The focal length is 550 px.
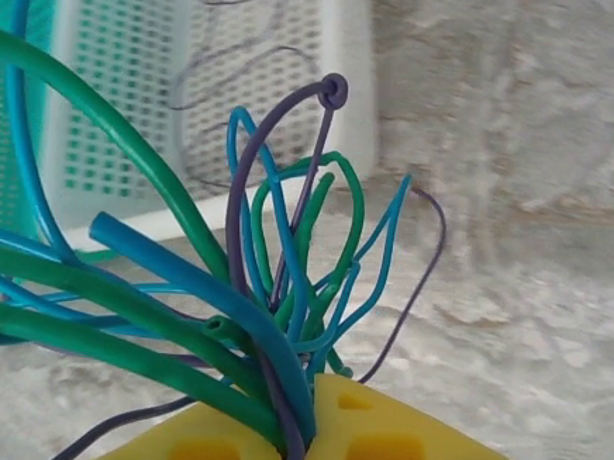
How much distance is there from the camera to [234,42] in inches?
17.37

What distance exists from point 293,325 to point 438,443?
53 mm

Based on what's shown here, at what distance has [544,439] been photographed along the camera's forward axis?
0.890 feet

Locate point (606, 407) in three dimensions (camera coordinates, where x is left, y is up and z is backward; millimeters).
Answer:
(-136, -81, -258)

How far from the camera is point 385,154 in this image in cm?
34.8

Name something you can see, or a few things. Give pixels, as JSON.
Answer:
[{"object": "strands", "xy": [258, 284]}]

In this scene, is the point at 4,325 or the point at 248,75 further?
the point at 248,75

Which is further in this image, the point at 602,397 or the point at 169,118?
the point at 169,118

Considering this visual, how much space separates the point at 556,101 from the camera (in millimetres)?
290

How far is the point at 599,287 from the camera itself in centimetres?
26.6

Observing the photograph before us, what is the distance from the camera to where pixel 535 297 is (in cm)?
28.3

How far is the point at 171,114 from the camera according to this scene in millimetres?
465

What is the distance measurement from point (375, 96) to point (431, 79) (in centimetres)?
3.8

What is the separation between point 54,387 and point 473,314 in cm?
42.2

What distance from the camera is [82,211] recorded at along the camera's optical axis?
0.402 meters

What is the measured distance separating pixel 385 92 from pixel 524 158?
10.2 centimetres

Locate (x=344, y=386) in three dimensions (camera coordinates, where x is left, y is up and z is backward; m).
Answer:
(-0.006, -0.024, -0.088)

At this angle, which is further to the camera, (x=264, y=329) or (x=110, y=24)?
(x=110, y=24)
